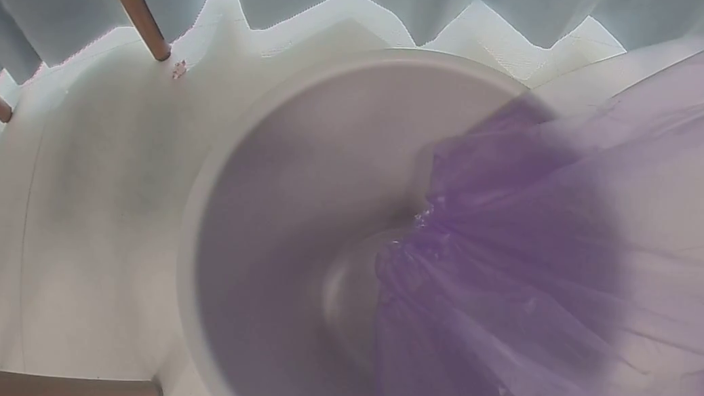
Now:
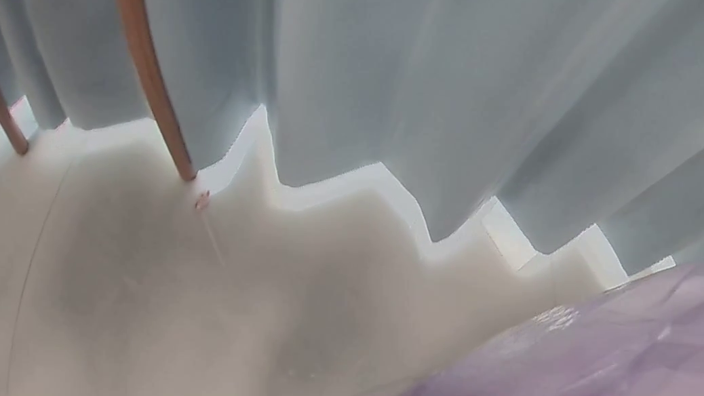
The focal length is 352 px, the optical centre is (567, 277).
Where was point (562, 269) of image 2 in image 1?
[565, 63]
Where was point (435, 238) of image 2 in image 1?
[419, 43]
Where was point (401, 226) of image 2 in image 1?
[384, 46]
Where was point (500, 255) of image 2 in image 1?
[493, 58]
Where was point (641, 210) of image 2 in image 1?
out of view
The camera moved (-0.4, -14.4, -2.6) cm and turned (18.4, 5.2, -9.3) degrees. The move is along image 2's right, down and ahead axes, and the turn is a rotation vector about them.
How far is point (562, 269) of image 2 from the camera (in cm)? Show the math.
Same point in image 1: (565, 63)
Lens distortion: too large to triangulate
Depth by eye ≈ 64.3 cm
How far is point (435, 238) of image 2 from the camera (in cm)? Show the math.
Same point in image 1: (419, 43)
Lens distortion: too large to triangulate
Depth by eye ≈ 46.9 cm
